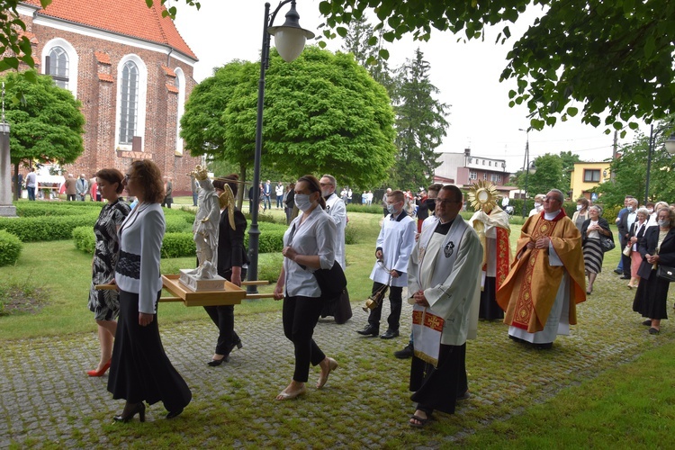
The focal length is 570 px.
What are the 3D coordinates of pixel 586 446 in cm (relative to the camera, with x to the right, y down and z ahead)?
(197, 175, 450)

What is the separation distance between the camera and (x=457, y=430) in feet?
15.6

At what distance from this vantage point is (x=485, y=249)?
933 cm

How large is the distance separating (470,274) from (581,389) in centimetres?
225

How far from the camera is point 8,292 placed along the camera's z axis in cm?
923

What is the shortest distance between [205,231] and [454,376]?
2908mm

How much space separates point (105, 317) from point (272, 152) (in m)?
14.9

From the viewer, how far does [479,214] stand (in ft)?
30.8

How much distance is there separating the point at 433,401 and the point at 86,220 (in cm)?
1492

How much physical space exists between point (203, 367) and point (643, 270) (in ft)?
24.0

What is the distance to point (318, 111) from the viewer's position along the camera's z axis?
65.5 ft

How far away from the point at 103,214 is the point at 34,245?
1152cm

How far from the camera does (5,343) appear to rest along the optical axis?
6.78m

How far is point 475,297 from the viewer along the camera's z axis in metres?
5.41

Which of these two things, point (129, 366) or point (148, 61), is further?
point (148, 61)

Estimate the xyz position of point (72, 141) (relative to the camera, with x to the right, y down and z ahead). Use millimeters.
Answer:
(-12860, -4039, 27641)

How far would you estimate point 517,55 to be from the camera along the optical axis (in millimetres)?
5605

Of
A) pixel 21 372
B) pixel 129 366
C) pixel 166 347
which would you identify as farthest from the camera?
pixel 166 347

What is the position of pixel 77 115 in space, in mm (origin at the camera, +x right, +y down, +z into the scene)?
(-12826, -5402, 28141)

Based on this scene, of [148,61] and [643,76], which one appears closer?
[643,76]

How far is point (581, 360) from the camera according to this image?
281 inches

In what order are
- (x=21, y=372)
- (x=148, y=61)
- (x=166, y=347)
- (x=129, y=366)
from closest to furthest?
(x=129, y=366) → (x=21, y=372) → (x=166, y=347) → (x=148, y=61)

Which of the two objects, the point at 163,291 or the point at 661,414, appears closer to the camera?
the point at 661,414
